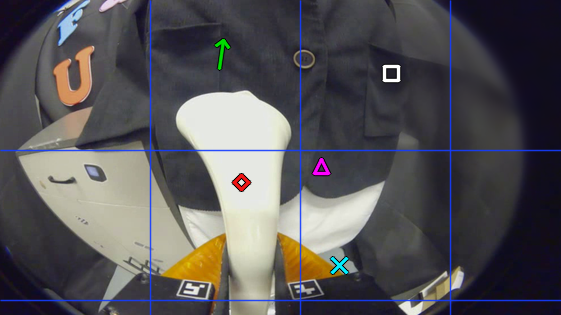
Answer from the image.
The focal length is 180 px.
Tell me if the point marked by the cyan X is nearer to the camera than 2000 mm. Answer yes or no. Yes.
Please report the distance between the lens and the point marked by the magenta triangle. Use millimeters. Roughly 225 mm.
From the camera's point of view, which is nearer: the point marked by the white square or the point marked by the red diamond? The point marked by the red diamond.
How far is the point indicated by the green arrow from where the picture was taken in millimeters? Roughly 137 mm.
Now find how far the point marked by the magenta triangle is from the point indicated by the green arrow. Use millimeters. Roughly 198 mm.
